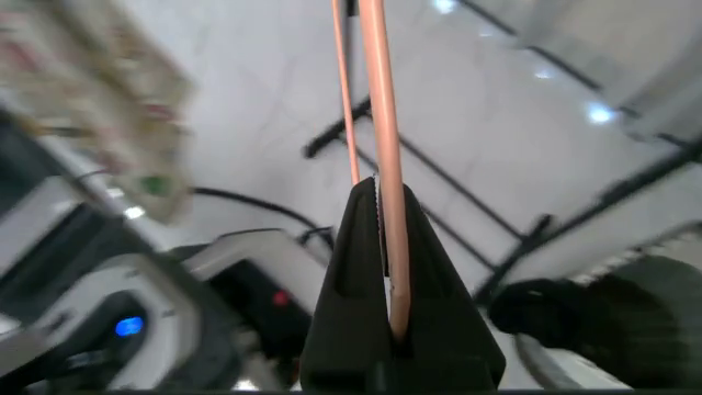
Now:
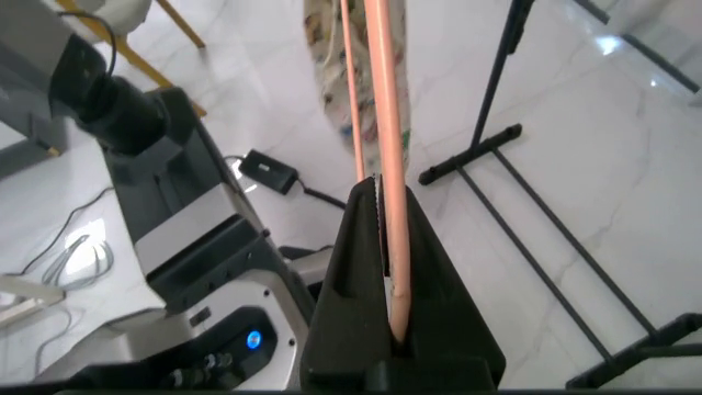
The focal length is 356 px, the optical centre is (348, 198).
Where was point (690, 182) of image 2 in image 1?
[525, 111]
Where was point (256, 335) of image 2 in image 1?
[128, 321]
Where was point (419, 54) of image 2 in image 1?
[279, 33]
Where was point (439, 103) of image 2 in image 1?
[308, 78]
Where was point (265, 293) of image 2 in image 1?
[132, 275]
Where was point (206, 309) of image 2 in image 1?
[65, 311]
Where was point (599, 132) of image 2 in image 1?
[451, 81]
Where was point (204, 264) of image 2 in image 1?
[53, 267]
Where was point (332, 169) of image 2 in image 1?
[214, 162]
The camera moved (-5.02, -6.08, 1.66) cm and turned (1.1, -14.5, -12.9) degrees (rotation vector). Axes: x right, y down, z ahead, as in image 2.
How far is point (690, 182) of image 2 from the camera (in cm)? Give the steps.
Same point in image 1: (525, 111)
Lens distortion: small
With the camera's turn undone = (525, 111) rotated by (-1.1, 14.5, 12.9) degrees = (674, 163)
Shift in y = 163 - 182 = -19 px
Pixels from centre = 163 - 198 = -35 px
Depth = (focal length × move down - pixels from centre × move ahead) / shift = (356 × (-6.08) - (-35) × 1.66) / (-19) = (-2164.48 - (-58.1)) / (-19) = -2106.38 / (-19) = 110.9 cm
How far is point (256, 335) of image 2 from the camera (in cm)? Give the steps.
Same point in image 1: (128, 321)
Lens distortion: small
With the camera's turn undone = (128, 321) rotated by (-1.1, 14.5, 12.9) degrees = (217, 277)
Shift in y = 277 - 335 = -58 px
Pixels from centre = 277 - 198 = 79 px
Depth = (focal length × move down - pixels from centre × move ahead) / shift = (356 × (-6.08) - 79 × 1.66) / (-58) = (-2164.48 - 131.14) / (-58) = -2295.62 / (-58) = 39.6 cm
